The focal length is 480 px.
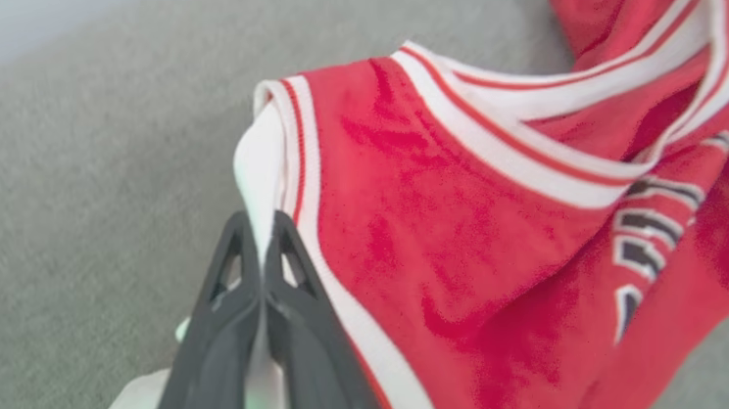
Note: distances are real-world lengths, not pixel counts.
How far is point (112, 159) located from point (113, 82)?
40 millimetres

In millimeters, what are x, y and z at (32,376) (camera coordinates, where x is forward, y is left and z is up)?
(145, 109, -58)

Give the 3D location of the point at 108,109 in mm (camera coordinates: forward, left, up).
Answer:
(190, 111, 41)

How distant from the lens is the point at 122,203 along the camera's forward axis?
177 mm

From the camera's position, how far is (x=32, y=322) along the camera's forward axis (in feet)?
0.494

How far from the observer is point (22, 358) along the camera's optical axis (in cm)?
14.6

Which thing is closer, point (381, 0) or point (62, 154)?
point (62, 154)

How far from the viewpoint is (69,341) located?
153 millimetres

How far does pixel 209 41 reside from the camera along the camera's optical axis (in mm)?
221

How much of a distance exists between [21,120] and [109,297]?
0.087 metres

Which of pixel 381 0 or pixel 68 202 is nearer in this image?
pixel 68 202

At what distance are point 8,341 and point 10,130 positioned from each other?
86 millimetres

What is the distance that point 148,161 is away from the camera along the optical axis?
18.7 centimetres

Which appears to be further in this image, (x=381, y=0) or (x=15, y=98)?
(x=381, y=0)

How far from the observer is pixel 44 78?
0.604 feet

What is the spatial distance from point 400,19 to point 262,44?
0.081 metres

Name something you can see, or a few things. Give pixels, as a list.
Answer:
- garment (470, 233)

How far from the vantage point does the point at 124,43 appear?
0.204 m
